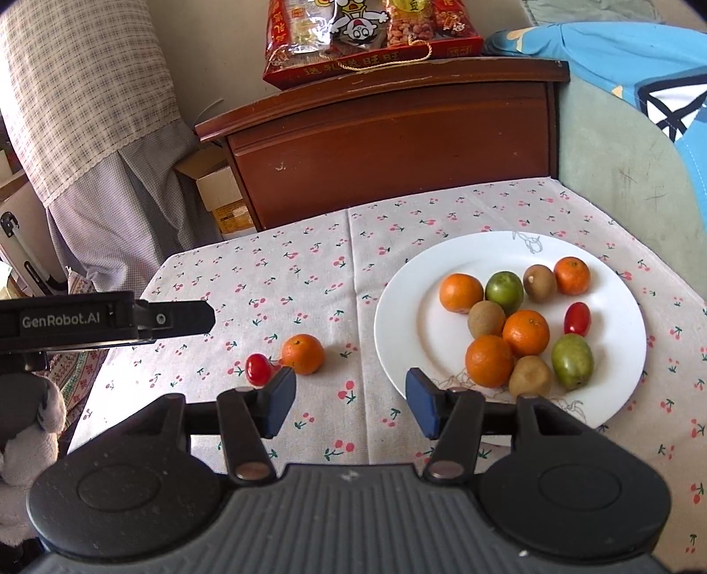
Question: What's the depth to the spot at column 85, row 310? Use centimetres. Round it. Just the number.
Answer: 9

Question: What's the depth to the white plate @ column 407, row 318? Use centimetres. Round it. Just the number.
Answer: 24

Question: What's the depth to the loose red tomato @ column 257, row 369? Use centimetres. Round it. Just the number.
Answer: 23

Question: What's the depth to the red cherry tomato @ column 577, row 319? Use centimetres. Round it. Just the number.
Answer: 18

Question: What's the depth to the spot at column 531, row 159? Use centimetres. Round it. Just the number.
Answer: 37

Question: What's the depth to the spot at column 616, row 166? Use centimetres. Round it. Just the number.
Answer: 24

